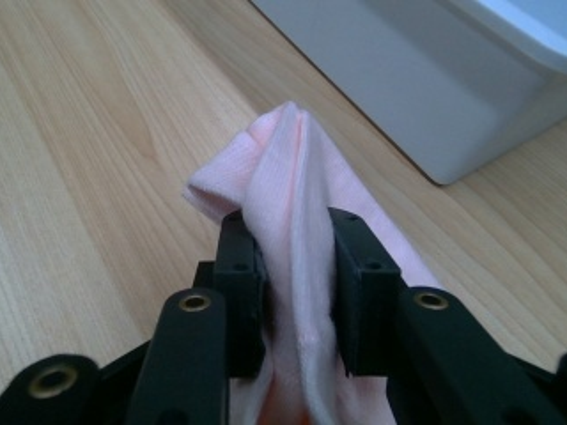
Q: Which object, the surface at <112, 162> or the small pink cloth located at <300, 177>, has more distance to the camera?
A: the surface at <112, 162>
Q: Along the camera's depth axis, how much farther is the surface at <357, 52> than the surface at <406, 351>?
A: 13.0 cm
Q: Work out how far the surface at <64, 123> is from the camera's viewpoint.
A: 17.4 cm
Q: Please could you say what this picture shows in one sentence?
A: The picture shows a black gripper pinching a pink cloth over a wood-grain surface, with a pale container nearby.
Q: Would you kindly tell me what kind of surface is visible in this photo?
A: It is a light brown surface with a wood grain.
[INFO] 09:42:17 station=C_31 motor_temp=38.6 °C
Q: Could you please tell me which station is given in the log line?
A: The station given is C_31.
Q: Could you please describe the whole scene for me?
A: A black two-fingered gripper is holding a folded piece of light pink cloth above a wooden surface with a pale grain. Part of a plain white or light grey container is visible in the upper right.
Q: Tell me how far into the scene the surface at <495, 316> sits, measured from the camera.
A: 16.2 cm
